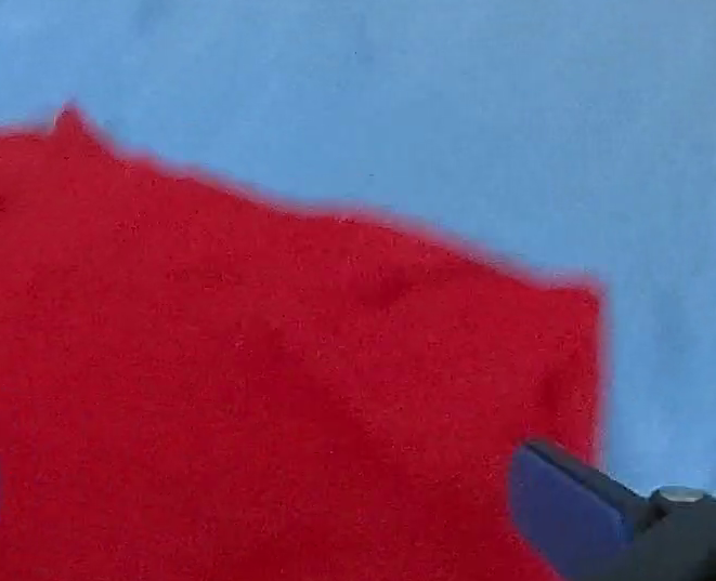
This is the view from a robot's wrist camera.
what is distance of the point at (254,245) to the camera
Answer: 25.6 centimetres
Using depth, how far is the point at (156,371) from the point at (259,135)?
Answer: 13.0 centimetres
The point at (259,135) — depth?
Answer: 31.0 centimetres
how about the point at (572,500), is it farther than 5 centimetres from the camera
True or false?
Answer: True
